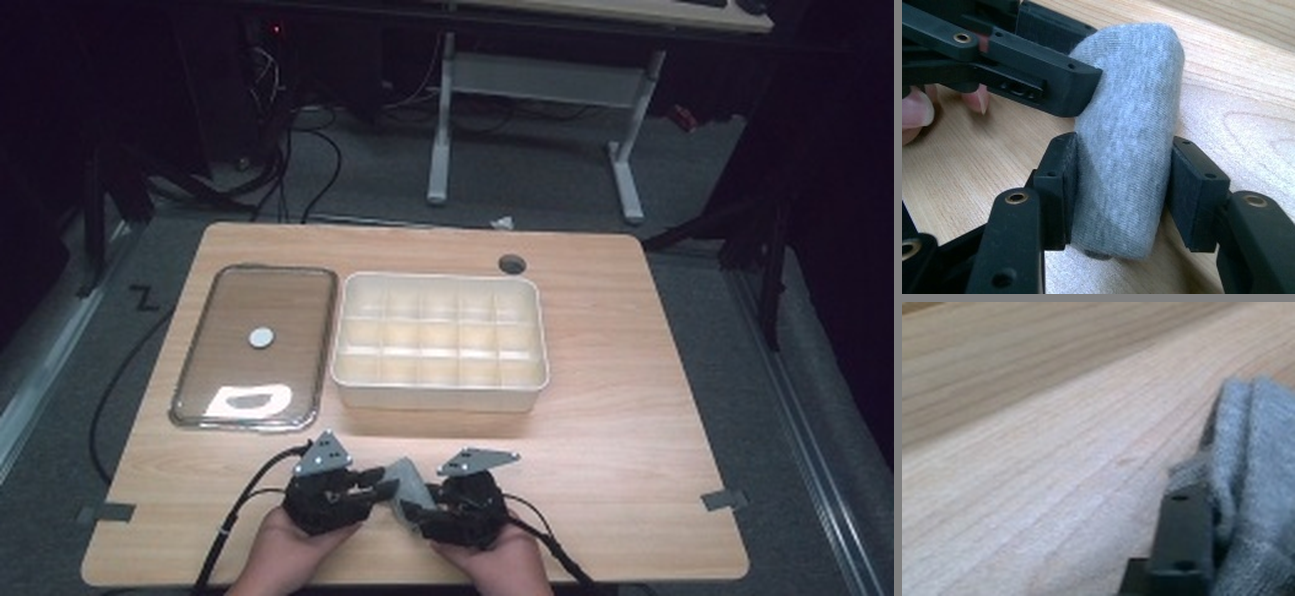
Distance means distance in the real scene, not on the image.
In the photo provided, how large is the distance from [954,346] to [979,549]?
63 millimetres

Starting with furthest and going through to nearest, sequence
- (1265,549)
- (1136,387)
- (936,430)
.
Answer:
(1136,387), (936,430), (1265,549)

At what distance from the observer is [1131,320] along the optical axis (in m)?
0.180

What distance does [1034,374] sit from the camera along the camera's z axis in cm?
15.8

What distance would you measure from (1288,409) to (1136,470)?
0.048m

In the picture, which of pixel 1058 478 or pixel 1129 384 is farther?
pixel 1129 384

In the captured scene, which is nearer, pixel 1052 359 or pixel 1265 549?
pixel 1265 549

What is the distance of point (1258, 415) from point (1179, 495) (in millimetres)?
22

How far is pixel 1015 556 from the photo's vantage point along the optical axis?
121mm

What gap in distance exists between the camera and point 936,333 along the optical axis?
16.1 cm

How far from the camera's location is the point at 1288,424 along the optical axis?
10.1 centimetres

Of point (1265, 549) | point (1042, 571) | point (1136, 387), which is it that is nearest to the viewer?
point (1265, 549)

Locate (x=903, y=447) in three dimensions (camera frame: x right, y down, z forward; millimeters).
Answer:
(-43, 0, 136)

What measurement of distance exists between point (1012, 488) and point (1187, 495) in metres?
0.051

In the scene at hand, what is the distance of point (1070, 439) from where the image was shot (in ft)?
0.474

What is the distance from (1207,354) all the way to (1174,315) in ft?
0.062

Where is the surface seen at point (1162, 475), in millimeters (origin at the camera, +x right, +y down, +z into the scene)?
(16, 7, 141)

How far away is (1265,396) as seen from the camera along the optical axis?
0.346 feet

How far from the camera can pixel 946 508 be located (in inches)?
5.00

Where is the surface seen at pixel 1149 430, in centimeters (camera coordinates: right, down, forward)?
(1.4, -0.5, 15.0)

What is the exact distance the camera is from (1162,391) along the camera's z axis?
16.1cm

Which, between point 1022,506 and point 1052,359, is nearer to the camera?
point 1022,506
